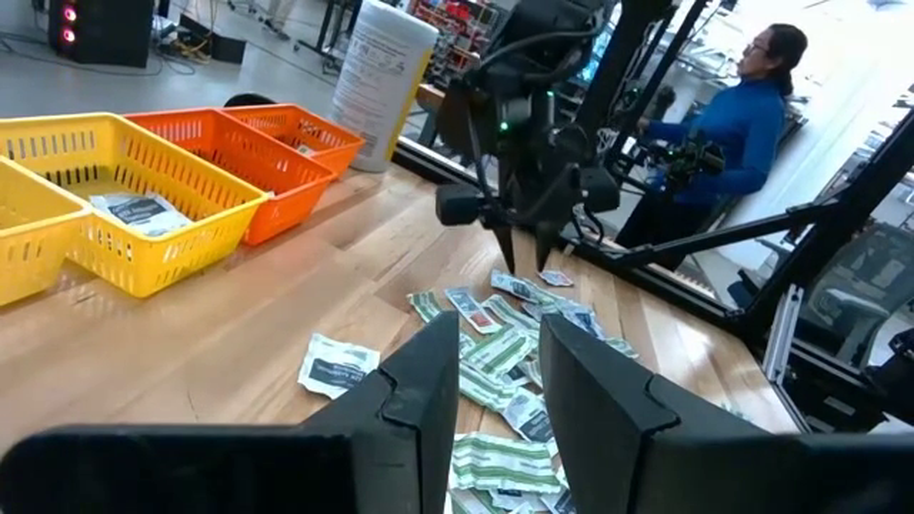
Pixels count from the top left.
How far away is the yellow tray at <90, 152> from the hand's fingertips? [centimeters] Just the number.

40.6

